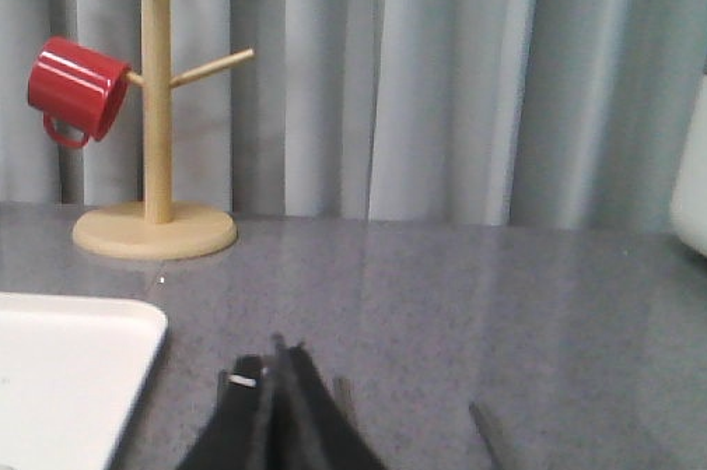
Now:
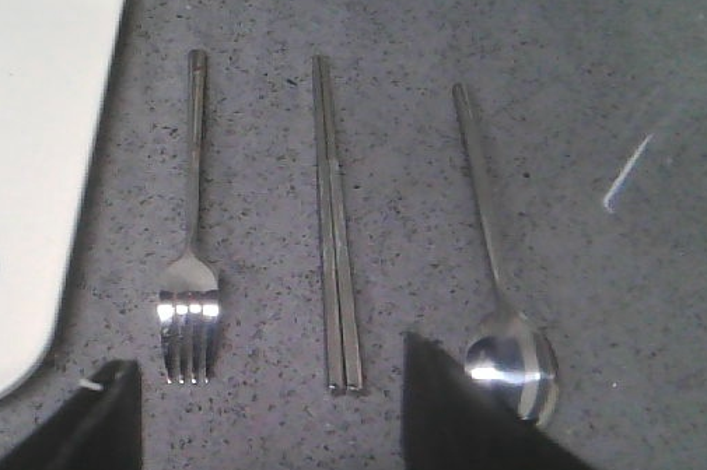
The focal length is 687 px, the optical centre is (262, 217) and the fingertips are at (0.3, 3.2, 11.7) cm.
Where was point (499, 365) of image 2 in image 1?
out of view
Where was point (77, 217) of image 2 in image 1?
out of view
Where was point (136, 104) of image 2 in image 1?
[166, 409]
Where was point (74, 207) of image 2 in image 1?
out of view
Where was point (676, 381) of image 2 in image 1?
out of view
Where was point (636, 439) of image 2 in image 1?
out of view
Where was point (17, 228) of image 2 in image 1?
out of view
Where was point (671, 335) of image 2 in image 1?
out of view
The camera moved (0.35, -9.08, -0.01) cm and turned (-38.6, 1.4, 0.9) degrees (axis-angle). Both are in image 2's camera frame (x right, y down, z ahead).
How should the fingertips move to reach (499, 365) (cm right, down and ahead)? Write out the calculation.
Same point in image 1: out of view, so can't triangulate
Depth by eye ≈ 27.5 cm
Right of the camera = (x − centre x) × depth ÷ focal length = (499 − 262) × 27.5 ÷ 687 = 9.5 cm
Down from the camera = (y − centre y) × depth ÷ focal length = (365 − 217) × 27.5 ÷ 687 = 5.9 cm
From the fingertips = (right, down, depth) − fingertips = (9.5, 5.9, 27.5) − (0.3, 3.2, 11.7) = (9.2, 2.7, 15.8) cm
Between the fingers? no
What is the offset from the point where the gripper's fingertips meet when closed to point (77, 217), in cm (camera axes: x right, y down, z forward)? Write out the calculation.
Same point in image 1: out of view, so can't triangulate
Depth by eye ≈ 29.8 cm
Right of the camera = (x − centre x) × depth ÷ focal length = (77 − 262) × 29.8 ÷ 687 = -8.0 cm
Down from the camera = (y − centre y) × depth ÷ focal length = (217 − 217) × 29.8 ÷ 687 = 0.0 cm
From the fingertips = (right, down, depth) − fingertips = (-8.0, 0.0, 29.8) − (0.3, 3.2, 11.7) = (-8.3, -3.2, 18.1) cm
Between the fingers? no
